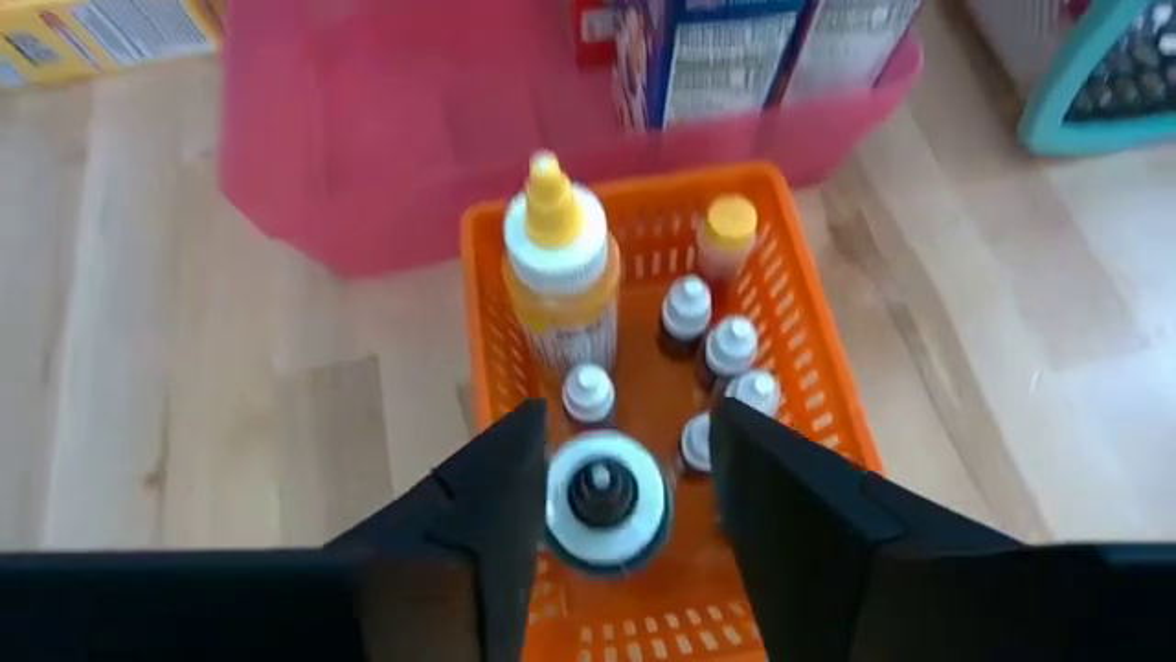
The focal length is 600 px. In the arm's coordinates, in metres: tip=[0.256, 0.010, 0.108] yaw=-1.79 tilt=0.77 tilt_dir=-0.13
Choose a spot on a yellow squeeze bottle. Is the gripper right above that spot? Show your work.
Yellow squeeze bottle: at (561, 258)
Spot straight below the gripper: (643, 481)
Gap right in the image ≈ -0.018 m
Gap up in the image ≈ 0.049 m
Image right, in the arm's axes = (cos(yaw), sin(yaw)) = (cos(-1.79), sin(-1.79)) = (-0.217, -0.976)
Image up, in the arm's axes = (-sin(yaw), cos(yaw)) = (0.976, -0.217)
Move = gap right × image right + gap up × image up = -0.018 × (-0.217, -0.976) + 0.049 × (0.976, -0.217) = (0.052, 0.007) m
New position = tip + move = (0.256, 0.010) + (0.052, 0.007) = (0.308, 0.017) m
Length of the move = √(0.052² + 0.007²) = 0.052 m
Lined up (within 0.02 m)? 0.052 ≥ 0.02, so no
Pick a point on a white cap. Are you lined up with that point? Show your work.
White cap: at (603, 497)
Spot straight below the gripper: (643, 481)
Gap right in the image ≈ -0.010 m
Gap up in the image ≈ -0.005 m
Image right, in the arm's axes = (cos(yaw), sin(yaw)) = (cos(-1.79), sin(-1.79)) = (-0.217, -0.976)
Image up, in the arm's axes = (-sin(yaw), cos(yaw)) = (0.976, -0.217)
Move = gap right × image right + gap up × image up = -0.010 × (-0.217, -0.976) + (-0.005) × (0.976, -0.217) = (-0.003, 0.011) m
New position = tip + move = (0.256, 0.010) + (-0.003, 0.011) = (0.253, 0.021) m
Length of the move = √((-0.003)² + 0.011²) = 0.011 m
Lined up (within 0.02 m)? 0.011 < 0.02, so yes
